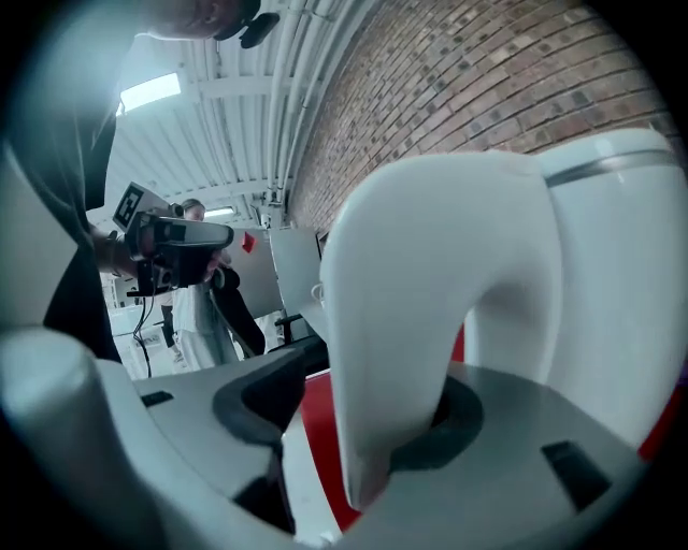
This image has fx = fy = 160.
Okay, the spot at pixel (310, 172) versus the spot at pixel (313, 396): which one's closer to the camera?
The spot at pixel (313, 396).
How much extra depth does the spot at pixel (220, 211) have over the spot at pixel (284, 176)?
0.40 metres.
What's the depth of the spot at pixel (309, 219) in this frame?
2.10 metres.
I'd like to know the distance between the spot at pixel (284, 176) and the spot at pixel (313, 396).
2.61 metres.
